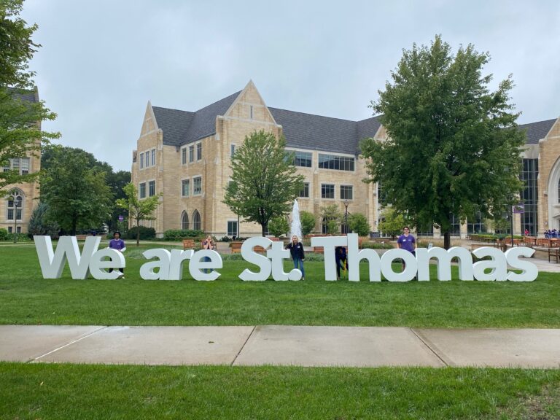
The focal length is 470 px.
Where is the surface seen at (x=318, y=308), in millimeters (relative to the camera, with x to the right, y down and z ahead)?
(813, 2099, 9922)

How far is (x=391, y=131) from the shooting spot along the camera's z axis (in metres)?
23.5

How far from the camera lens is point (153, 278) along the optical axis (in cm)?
1540

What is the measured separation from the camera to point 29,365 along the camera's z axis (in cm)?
571

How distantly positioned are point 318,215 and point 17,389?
174ft

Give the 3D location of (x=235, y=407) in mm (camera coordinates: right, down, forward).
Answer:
(-424, 1871, 4414)

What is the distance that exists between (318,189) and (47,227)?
1274 inches

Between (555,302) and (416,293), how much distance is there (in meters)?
3.16

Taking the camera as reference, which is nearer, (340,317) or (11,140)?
(340,317)

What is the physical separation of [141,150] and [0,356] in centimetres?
5912

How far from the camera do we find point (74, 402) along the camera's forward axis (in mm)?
4547

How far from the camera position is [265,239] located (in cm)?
1574

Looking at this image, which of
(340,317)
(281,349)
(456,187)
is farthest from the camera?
(456,187)

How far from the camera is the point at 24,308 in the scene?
10.1 m

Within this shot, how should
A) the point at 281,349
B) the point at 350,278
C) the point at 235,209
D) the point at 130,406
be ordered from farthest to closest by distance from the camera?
1. the point at 235,209
2. the point at 350,278
3. the point at 281,349
4. the point at 130,406

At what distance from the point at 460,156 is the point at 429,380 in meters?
18.6

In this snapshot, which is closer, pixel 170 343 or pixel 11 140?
pixel 170 343

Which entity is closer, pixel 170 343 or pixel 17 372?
pixel 17 372

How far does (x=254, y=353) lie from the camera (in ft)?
20.9

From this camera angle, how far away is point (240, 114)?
52344 millimetres

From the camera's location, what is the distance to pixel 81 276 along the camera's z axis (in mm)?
15305

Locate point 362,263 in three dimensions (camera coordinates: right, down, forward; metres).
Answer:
(4.18, 2.70, 23.56)

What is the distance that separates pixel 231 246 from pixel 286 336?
23813 mm
